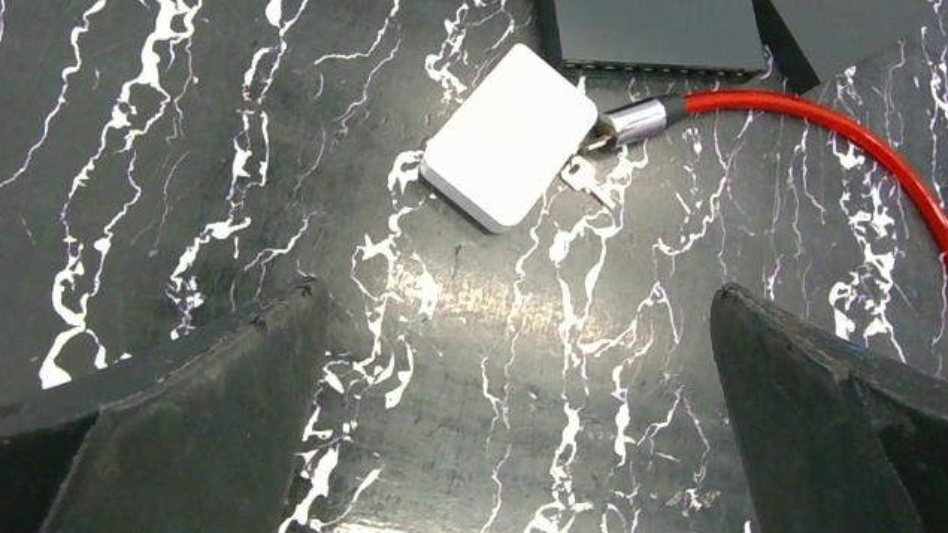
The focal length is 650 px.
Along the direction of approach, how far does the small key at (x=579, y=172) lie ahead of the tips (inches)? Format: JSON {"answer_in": 8.4}
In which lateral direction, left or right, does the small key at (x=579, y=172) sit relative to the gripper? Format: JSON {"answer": "right"}
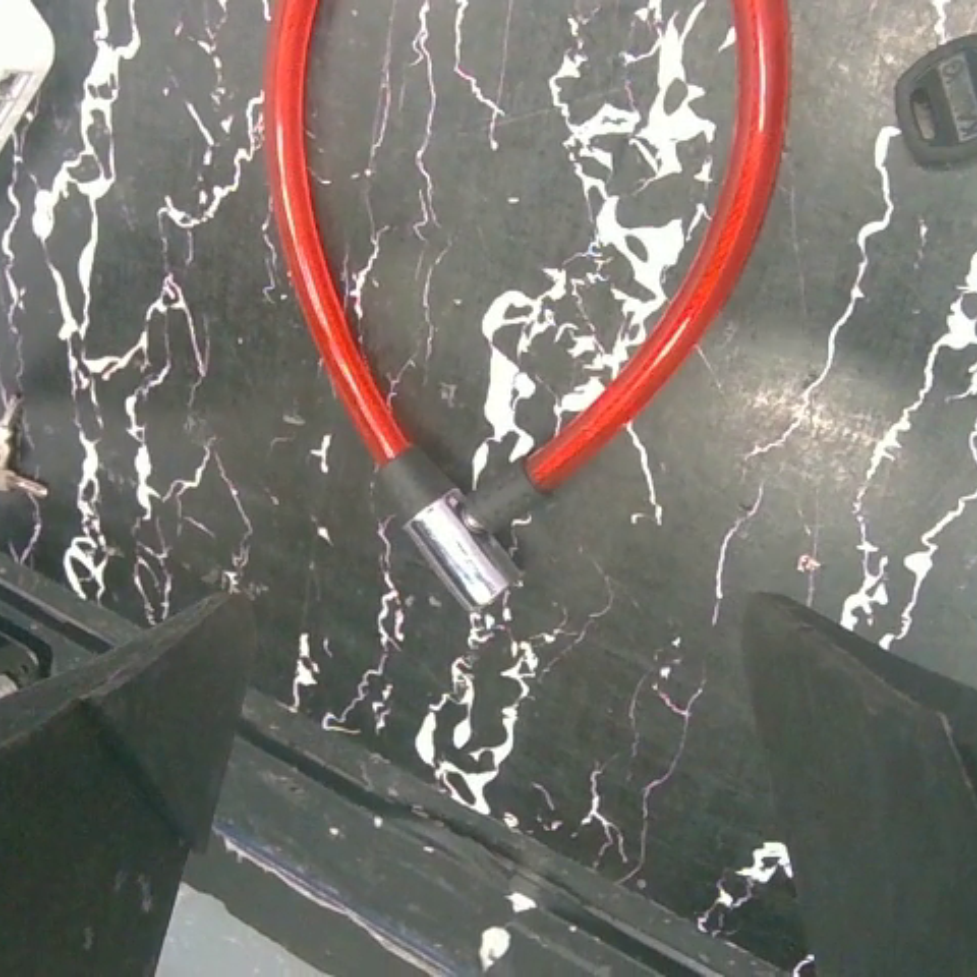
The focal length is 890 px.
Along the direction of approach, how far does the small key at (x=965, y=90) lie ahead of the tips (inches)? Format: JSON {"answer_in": 4.7}
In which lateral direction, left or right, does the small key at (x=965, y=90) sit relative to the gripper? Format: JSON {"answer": "right"}
